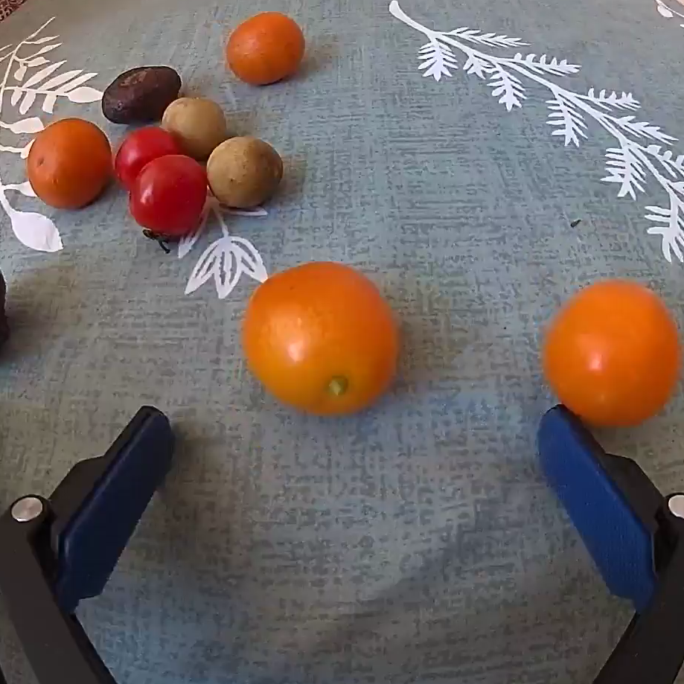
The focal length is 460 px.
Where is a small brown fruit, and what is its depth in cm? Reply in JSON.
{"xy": [245, 167], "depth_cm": 14.6}
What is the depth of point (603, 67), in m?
0.22
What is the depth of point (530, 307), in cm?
13.1
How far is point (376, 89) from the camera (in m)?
0.20
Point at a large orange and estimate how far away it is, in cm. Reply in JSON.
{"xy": [320, 329], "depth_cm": 9.7}
